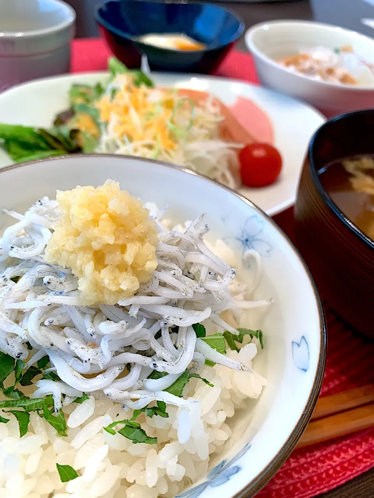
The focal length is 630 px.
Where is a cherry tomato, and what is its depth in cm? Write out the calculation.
Position in the image: (259, 165)
Edge pixels: (252, 186), (267, 143)
Size in the image = sqrt((267 - 252)^2 + (186 - 143)^2) = 46 px
Real size ≈ 2.5 cm
Depth = focal length * real size / size in the image = 630 * 2.5 / 46 = 34.2 cm
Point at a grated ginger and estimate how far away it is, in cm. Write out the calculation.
Position in the image: (103, 241)
Edge pixels: (84, 186), (123, 298)
Size in the image = sqrt((123 - 84)^2 + (298 - 186)^2) = 119 px
Real size ≈ 4.2 cm
Depth = focal length * real size / size in the image = 630 * 4.2 / 119 = 22.2 cm
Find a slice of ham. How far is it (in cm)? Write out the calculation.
Position in the image: (229, 121)
Edge pixels: (183, 88), (253, 143)
Size in the image = sqrt((253 - 183)^2 + (143 - 88)^2) = 89 px
Real size ≈ 5.3 cm
Depth = focal length * real size / size in the image = 630 * 5.3 / 89 = 37.5 cm
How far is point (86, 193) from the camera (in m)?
0.223
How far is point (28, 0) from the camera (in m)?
0.393
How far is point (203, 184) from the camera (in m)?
0.267
